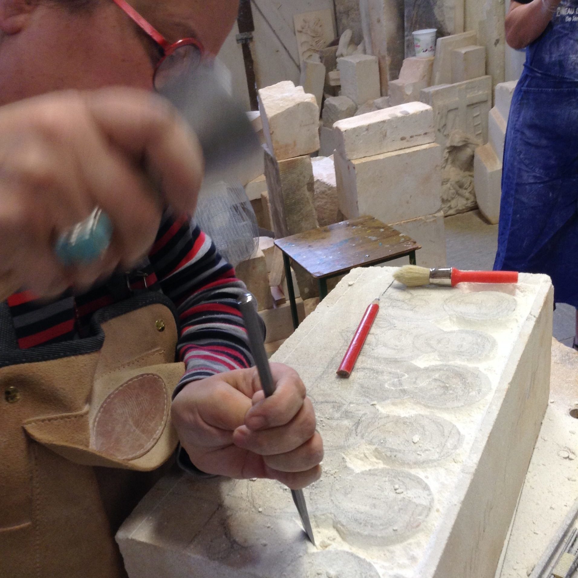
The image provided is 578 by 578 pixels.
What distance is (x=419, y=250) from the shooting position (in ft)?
10.4

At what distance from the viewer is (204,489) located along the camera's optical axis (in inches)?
34.0

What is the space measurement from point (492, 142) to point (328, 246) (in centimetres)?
246

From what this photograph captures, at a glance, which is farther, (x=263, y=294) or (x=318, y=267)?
(x=263, y=294)

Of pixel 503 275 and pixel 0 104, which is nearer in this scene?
pixel 0 104

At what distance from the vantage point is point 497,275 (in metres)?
1.27

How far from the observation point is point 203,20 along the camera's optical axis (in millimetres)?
498

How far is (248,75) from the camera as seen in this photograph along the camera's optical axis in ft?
20.3

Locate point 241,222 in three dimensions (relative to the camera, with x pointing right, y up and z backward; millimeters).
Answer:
(-207, 291, -2559)

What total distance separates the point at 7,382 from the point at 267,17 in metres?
6.37

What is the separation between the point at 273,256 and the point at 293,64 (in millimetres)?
4035

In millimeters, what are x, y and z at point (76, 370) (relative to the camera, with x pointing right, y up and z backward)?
(-268, -103, -734)

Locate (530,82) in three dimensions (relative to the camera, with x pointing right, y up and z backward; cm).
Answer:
(79, 68, -191)

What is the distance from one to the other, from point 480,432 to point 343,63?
5330 mm

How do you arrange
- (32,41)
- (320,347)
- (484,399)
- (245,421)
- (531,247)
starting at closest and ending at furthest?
1. (32,41)
2. (245,421)
3. (484,399)
4. (320,347)
5. (531,247)

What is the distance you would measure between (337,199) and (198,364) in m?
2.66

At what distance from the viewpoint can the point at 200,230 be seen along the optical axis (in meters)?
1.04

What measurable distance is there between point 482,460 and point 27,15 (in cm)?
78

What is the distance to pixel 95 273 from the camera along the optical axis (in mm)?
388

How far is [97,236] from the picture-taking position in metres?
0.36

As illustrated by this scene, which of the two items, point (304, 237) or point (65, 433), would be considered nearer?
point (65, 433)

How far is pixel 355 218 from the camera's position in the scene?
2787 millimetres

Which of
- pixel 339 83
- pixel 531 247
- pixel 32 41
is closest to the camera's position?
pixel 32 41
